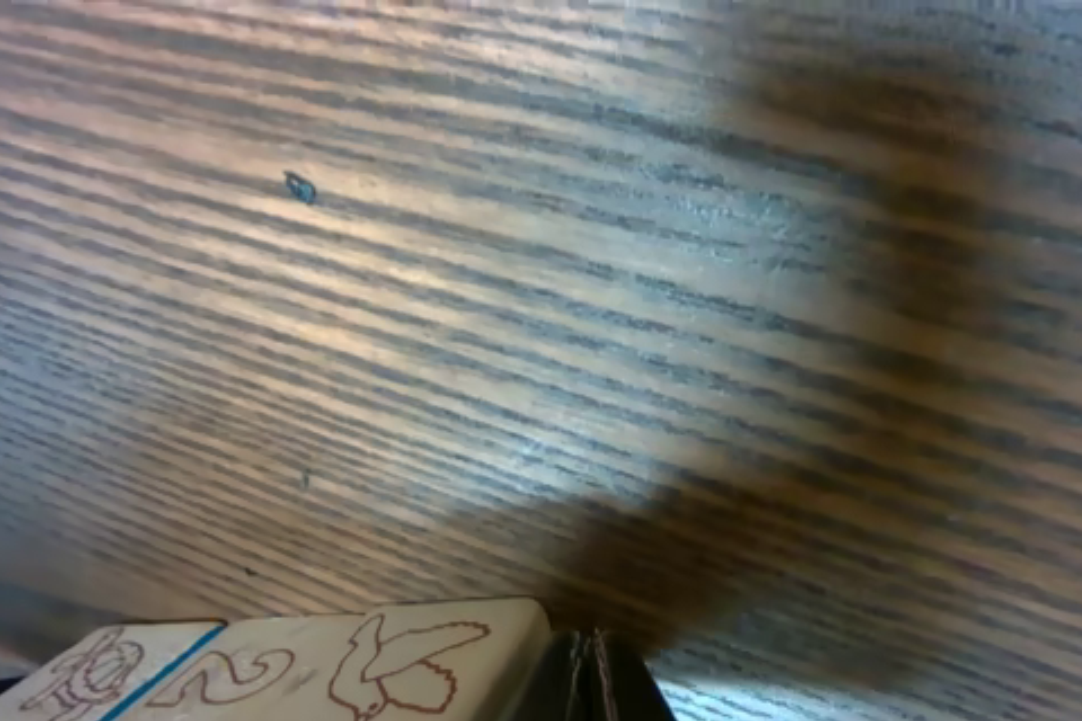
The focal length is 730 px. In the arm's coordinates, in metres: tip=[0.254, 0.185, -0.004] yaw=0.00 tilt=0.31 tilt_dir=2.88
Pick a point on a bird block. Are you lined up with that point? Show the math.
Bird block: at (411, 663)
Spot straight below the gripper: (593, 641)
Gap right in the image ~ -0.021 m
Gap up in the image ~ 0.001 m
Image right, in the arm's axes = (cos(yaw), sin(yaw)) = (cos(0.00), sin(0.00)) = (1.000, 0.000)
Image up, in the arm's axes = (-sin(yaw), cos(yaw)) = (0.000, 1.000)
Move = gap right * image right + gap up * image up = -0.021 * (1.000, 0.000) + 0.001 * (0.000, 1.000) = (-0.021, 0.001) m
Goal = tip + move = (0.254, 0.185) + (-0.021, 0.001) = (0.233, 0.186) m
Length of the move = sqrt((-0.021)**2 + 0.001**2) = 0.021 m
Lined up (within 0.02 m)? 0.021 >= 0.02, so no
